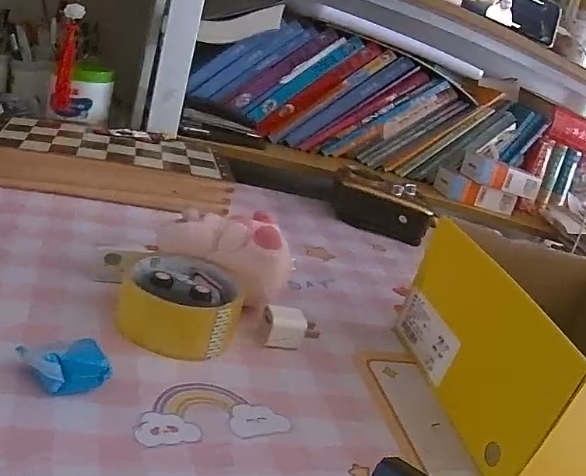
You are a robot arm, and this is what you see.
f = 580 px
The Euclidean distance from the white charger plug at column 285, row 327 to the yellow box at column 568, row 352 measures 0.21 m.
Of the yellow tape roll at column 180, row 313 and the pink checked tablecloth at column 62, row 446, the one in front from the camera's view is the pink checked tablecloth.
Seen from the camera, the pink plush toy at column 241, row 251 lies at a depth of 0.45 m.
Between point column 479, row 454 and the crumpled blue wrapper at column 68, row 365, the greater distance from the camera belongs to point column 479, row 454.
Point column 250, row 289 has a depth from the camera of 0.45 m.
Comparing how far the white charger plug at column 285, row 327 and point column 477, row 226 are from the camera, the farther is point column 477, row 226.
